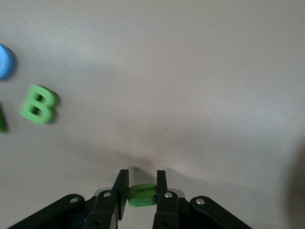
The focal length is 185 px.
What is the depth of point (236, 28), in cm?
15.9
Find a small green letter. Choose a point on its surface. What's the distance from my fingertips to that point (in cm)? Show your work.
Where the fingertips would meet: at (142, 186), depth ≈ 16.4 cm
Small green letter: at (141, 194), depth ≈ 14.1 cm
Ahead = object depth - fingertip depth = 14.1 - 16.4 = -2.3 cm
Right of the fingertips ≈ 0.1 cm
Down from the fingertips ≈ -0.2 cm
Total distance = √(ahead² + right² + down²) = √((-2.3)² + 0.1² + (-0.2)²) = 2.3 cm
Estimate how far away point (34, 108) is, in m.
0.16
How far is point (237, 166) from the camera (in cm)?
17.2
